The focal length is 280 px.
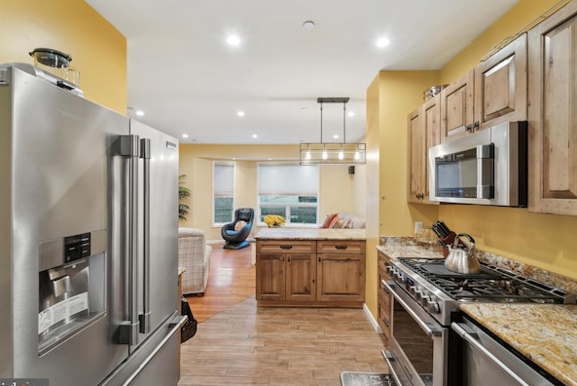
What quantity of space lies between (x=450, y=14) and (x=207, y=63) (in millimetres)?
2151

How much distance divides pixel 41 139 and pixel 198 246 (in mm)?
3475

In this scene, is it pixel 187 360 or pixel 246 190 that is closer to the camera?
pixel 187 360

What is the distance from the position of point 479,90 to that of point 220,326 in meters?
3.28

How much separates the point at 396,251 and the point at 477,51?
1.89 metres

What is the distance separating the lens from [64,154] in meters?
0.88

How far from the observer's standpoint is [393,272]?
211 centimetres

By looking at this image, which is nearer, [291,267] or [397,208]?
[397,208]

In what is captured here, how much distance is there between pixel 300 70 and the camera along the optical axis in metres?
2.96

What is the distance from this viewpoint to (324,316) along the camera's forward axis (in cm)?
341

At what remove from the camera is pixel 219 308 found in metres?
3.65

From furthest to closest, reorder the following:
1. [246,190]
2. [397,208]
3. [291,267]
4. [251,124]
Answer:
[246,190], [251,124], [291,267], [397,208]

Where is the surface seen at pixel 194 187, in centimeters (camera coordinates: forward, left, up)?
(764, 257, 15)

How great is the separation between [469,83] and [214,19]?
1.90 meters

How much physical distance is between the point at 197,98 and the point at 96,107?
3112 millimetres

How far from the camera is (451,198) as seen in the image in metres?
2.01

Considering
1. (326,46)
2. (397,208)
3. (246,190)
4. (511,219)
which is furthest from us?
(246,190)

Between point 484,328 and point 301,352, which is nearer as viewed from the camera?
point 484,328

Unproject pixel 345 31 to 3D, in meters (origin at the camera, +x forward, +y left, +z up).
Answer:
(2.21, -0.46, 1.29)

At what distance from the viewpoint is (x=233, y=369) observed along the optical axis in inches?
93.9

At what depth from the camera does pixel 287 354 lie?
2.61 metres

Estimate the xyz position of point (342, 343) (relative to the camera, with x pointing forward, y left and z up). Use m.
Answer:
(2.78, -0.54, -1.51)

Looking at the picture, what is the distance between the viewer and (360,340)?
2.84 meters
